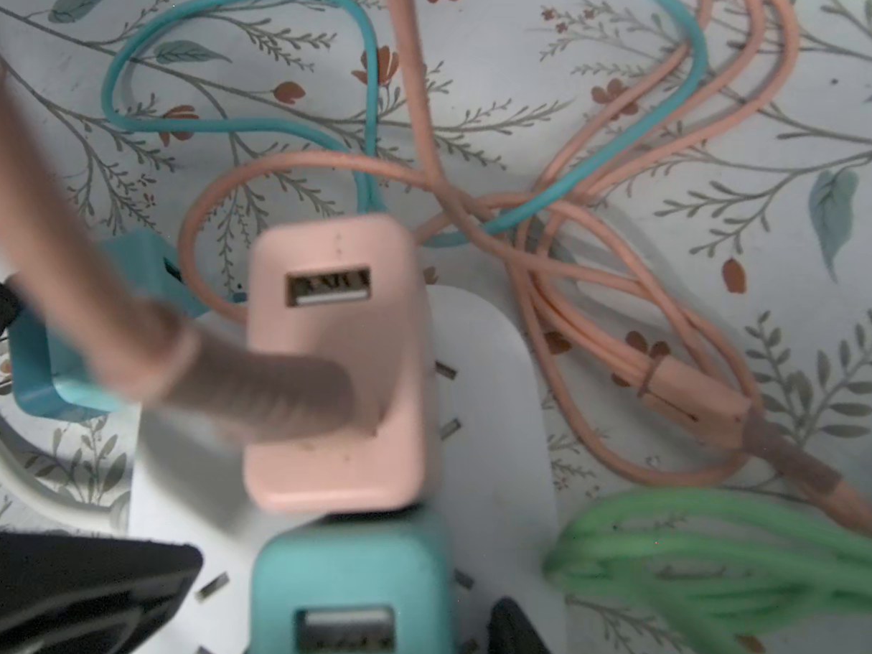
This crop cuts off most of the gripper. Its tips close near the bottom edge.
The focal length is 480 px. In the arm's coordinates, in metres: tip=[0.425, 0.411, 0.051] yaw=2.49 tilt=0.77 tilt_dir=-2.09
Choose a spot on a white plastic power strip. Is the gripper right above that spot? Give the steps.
White plastic power strip: at (492, 391)
Spot straight below the gripper: (394, 625)
Gap right in the picture ≈ 0.022 m
Gap up in the picture ≈ 0.044 m
Picture right, in the arm's axes = (cos(yaw), sin(yaw)) = (cos(2.49), sin(2.49)) = (-0.795, 0.606)
Picture up, in the arm's axes = (-sin(yaw), cos(yaw)) = (-0.606, -0.795)
Move = gap right * picture right + gap up * picture up = 0.022 * (-0.795, 0.606) + 0.044 * (-0.606, -0.795) = (-0.044, -0.022) m
Target = tip + move = (0.425, 0.411) + (-0.044, -0.022) = (0.381, 0.389) m
Length of the move = sqrt((-0.044)^2 + (-0.022)^2) = 0.049 m
Lined up (within 0.02 m)? 0.049 >= 0.02, so no
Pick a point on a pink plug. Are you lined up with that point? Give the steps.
Pink plug: at (338, 452)
Spot straight below the gripper: (394, 625)
Gap right in the picture ≈ -0.002 m
Gap up in the picture ≈ 0.027 m
Picture right, in the arm's axes = (cos(yaw), sin(yaw)) = (cos(2.49), sin(2.49)) = (-0.795, 0.606)
Picture up, in the arm's axes = (-sin(yaw), cos(yaw)) = (-0.606, -0.795)
Move = gap right * picture right + gap up * picture up = -0.002 * (-0.795, 0.606) + 0.027 * (-0.606, -0.795) = (-0.015, -0.023) m
Target = tip + move = (0.425, 0.411) + (-0.015, -0.023) = (0.410, 0.388) m
Length of the move = sqrt((-0.015)^2 + (-0.023)^2) = 0.027 m
Lined up (within 0.02 m)? 0.027 >= 0.02, so no
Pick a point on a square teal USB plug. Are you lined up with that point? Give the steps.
Square teal USB plug: at (350, 616)
Spot straight below the gripper: (394, 625)
Gap right in the picture ≈ -0.001 m
Gap up in the picture ≈ 0.009 m
Picture right, in the arm's axes = (cos(yaw), sin(yaw)) = (cos(2.49), sin(2.49)) = (-0.795, 0.606)
Picture up, in the arm's axes = (-sin(yaw), cos(yaw)) = (-0.606, -0.795)
Move = gap right * picture right + gap up * picture up = -0.001 * (-0.795, 0.606) + 0.009 * (-0.606, -0.795) = (-0.005, -0.008) m
Target = tip + move = (0.425, 0.411) + (-0.005, -0.008) = (0.420, 0.403) m
Length of the move = sqrt((-0.005)^2 + (-0.008)^2) = 0.009 m
Lined up (within 0.02 m)? 0.009 < 0.02, so yes
